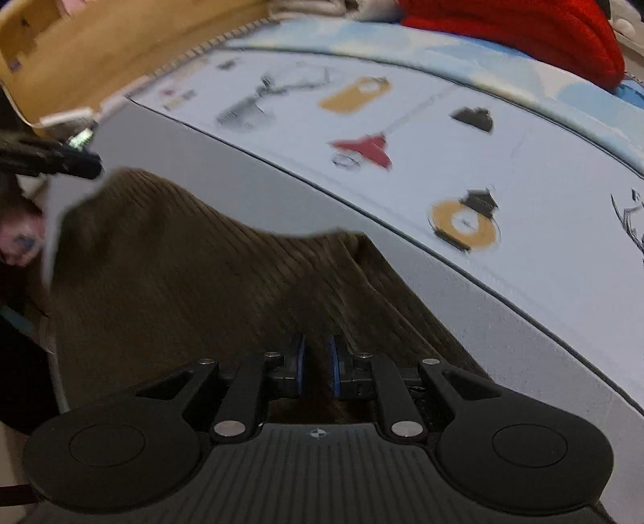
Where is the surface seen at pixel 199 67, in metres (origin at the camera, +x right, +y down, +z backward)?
(-0.392, -0.668, -0.774)

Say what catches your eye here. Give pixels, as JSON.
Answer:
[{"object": "pants", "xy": [201, 282]}]

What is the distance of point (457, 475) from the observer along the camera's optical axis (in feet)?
0.135

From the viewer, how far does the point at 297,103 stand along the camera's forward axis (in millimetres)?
457

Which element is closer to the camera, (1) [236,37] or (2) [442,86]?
(2) [442,86]

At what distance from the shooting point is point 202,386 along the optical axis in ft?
0.243

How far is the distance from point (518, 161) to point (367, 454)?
383mm

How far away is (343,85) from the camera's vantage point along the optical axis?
46.7cm

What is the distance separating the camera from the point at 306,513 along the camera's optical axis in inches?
1.41

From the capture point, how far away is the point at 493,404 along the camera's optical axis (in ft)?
0.197

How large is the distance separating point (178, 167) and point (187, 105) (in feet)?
0.933

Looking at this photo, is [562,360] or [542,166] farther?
[542,166]

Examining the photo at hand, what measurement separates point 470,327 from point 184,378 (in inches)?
8.15

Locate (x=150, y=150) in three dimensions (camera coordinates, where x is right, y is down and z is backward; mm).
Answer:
(-329, -235, -493)

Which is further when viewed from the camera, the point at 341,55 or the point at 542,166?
the point at 341,55

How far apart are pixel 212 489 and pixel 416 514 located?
1.32 inches

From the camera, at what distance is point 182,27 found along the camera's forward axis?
731mm

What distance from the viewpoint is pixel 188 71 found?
780mm
